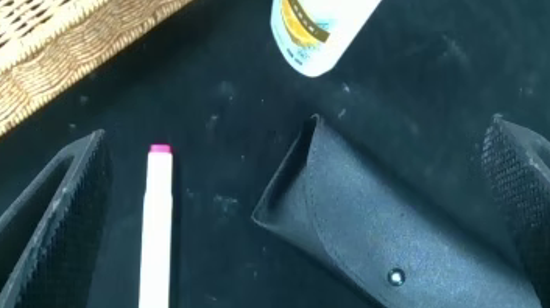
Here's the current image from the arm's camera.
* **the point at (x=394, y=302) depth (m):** 0.273
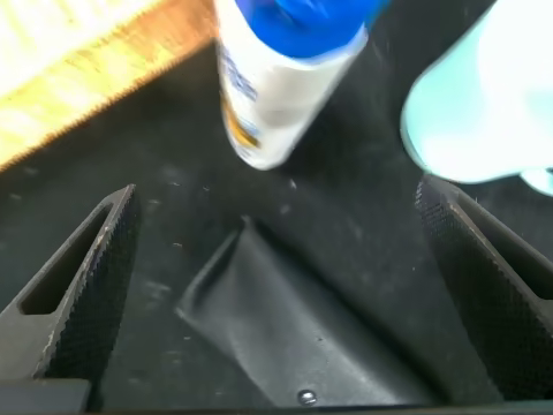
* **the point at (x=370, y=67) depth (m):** 0.253
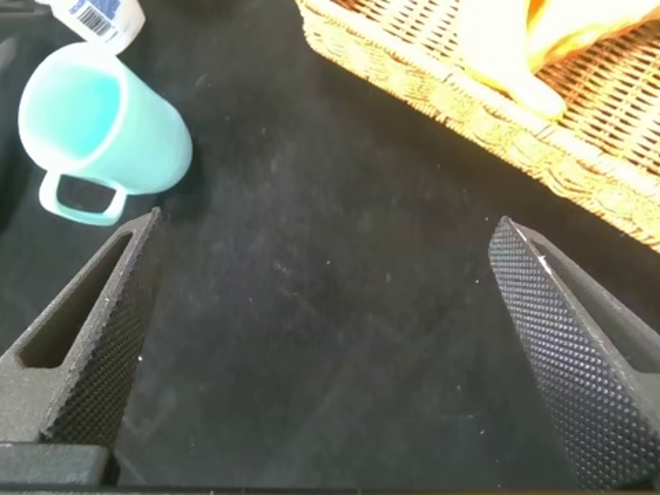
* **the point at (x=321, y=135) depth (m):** 0.322
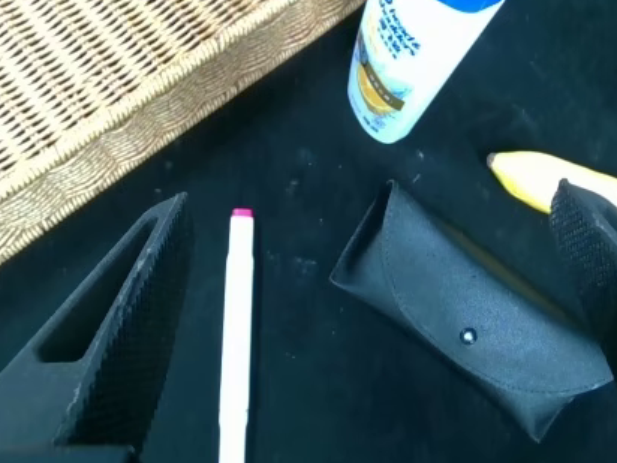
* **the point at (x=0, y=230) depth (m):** 0.260
